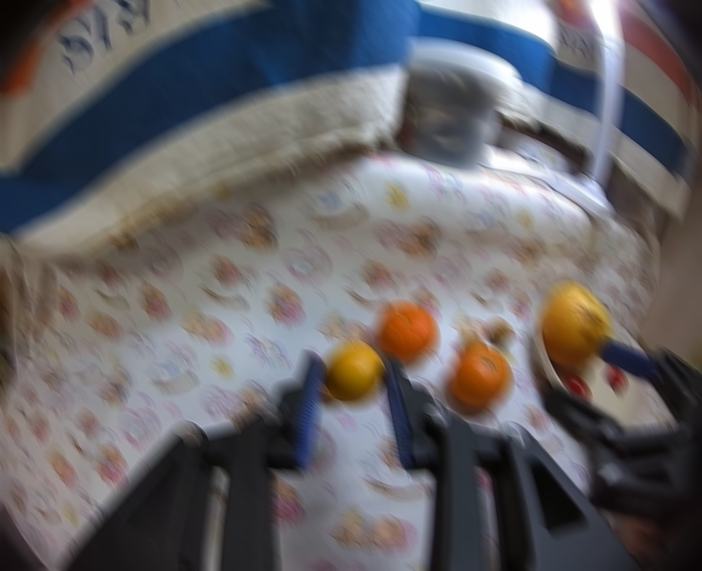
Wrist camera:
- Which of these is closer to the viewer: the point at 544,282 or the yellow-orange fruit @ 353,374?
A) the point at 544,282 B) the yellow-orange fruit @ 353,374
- B) the yellow-orange fruit @ 353,374
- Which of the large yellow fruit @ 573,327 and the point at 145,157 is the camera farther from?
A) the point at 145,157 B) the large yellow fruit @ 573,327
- B) the large yellow fruit @ 573,327
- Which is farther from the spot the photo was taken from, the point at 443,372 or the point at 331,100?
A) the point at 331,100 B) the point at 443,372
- B) the point at 443,372
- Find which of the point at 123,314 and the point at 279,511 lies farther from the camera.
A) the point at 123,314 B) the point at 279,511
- A) the point at 123,314
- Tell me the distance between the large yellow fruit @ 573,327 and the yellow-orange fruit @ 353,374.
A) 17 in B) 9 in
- B) 9 in
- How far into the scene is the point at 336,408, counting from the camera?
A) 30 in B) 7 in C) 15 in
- B) 7 in
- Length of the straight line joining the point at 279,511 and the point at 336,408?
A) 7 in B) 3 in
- B) 3 in
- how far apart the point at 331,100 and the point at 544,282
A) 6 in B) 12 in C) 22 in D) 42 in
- B) 12 in
